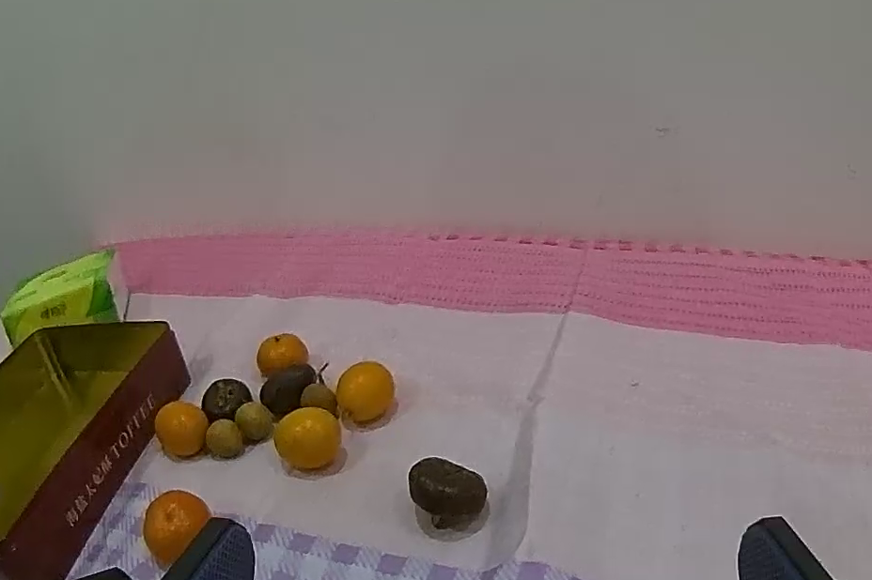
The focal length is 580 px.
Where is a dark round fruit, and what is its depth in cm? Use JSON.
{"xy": [225, 392], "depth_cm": 36.2}
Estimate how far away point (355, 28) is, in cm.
50.1
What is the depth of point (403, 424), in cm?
35.9
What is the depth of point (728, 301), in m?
0.467
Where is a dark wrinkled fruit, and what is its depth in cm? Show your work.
Location: (444, 490)
Edge pixels: (414, 503), (477, 474)
Size in pixels = sqrt((477 - 414)^2 + (503 - 474)^2) = 69 px
True size: about 3.4 cm
Depth = focal length * true size / size in pixels = 580 * 3.4 / 69 = 28.6 cm
